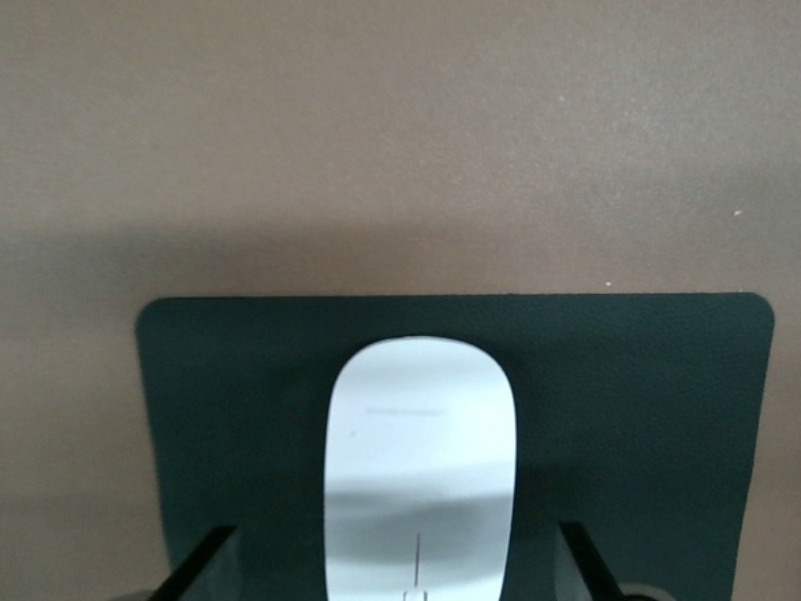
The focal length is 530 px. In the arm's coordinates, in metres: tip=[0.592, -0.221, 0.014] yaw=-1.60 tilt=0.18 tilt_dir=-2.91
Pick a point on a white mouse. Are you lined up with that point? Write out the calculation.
White mouse: pixel (421, 506)
Where the gripper would land: (401, 527)
Error right in the picture: about 0.007 m
Error up in the picture: about 0.007 m
Picture right, in the arm's axes = (cos(yaw), sin(yaw)) = (cos(-1.60), sin(-1.60)) = (-0.029, -1.000)
Picture up, in the arm's axes = (-sin(yaw), cos(yaw)) = (1.000, -0.029)
Move = error right * picture right + error up * picture up = 0.007 * (-0.029, -1.000) + 0.007 * (1.000, -0.029) = (0.007, -0.007) m
Target = tip + move = (0.592, -0.221) + (0.007, -0.007) = (0.599, -0.228) m
Length of the move = sqrt(0.007^2 + (-0.007)^2) = 0.010 m
Lined up (within 0.02 m)? 0.010 < 0.02, so yes
